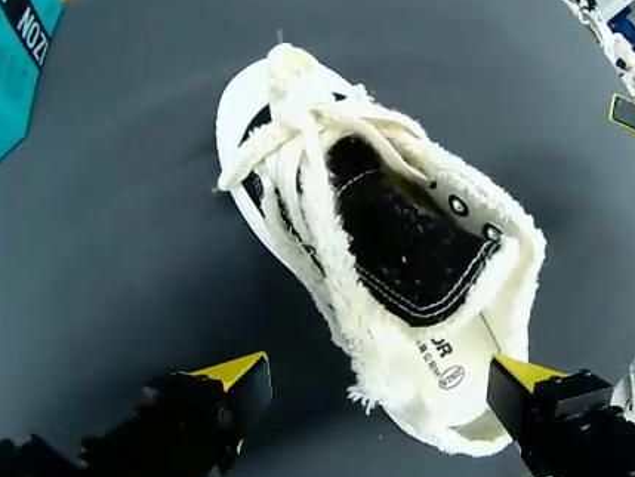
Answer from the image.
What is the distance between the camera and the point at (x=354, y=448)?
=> 0.160 m
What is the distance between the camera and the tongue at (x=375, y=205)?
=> 0.109 m
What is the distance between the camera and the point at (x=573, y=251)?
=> 0.204 m
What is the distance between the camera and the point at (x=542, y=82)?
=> 0.246 m
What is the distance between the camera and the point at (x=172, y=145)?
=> 0.191 m
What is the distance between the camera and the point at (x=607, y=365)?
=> 0.184 m
